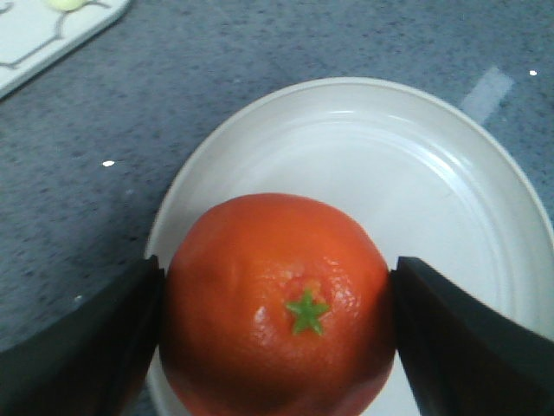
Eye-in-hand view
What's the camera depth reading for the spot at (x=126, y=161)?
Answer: 212mm
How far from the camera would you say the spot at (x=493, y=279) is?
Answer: 225mm
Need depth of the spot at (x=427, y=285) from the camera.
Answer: 93mm
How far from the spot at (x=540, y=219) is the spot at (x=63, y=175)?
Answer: 237mm
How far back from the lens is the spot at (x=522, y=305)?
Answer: 219mm
